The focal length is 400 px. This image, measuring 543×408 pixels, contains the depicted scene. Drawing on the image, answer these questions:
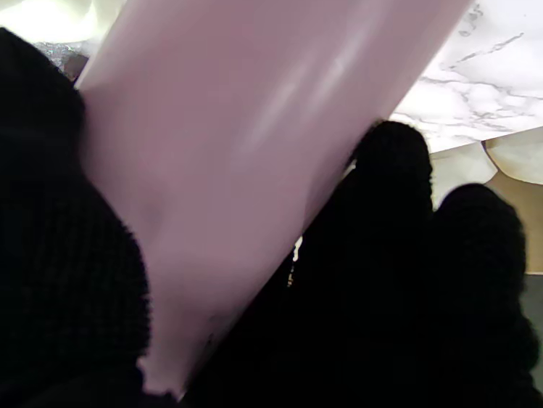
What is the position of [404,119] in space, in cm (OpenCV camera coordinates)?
(12.7, -7.9, 37.2)

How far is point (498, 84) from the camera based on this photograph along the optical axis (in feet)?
0.982

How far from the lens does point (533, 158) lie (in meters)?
0.473

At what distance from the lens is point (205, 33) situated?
3.58 inches

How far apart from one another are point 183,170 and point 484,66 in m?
0.270

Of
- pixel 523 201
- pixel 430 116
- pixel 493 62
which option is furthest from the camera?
pixel 523 201

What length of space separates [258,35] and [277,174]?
0.104 ft

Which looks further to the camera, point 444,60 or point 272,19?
point 444,60

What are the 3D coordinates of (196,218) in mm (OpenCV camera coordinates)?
(-18, 4, 95)

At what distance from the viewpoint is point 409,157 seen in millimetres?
103

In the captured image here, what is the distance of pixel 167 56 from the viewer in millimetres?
92

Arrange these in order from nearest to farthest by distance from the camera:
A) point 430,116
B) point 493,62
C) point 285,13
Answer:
point 285,13
point 493,62
point 430,116

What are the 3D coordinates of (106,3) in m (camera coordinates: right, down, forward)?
(-0.086, -0.105, 0.216)

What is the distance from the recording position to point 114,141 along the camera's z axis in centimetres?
9.3

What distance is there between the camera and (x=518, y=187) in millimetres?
493

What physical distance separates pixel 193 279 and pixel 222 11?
0.205 ft

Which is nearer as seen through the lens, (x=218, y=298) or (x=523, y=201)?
(x=218, y=298)

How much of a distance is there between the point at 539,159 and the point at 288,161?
49.3 cm

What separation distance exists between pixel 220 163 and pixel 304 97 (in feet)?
0.082

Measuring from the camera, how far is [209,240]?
0.098m

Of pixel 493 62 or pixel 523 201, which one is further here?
pixel 523 201

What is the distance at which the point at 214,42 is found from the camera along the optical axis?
0.091m
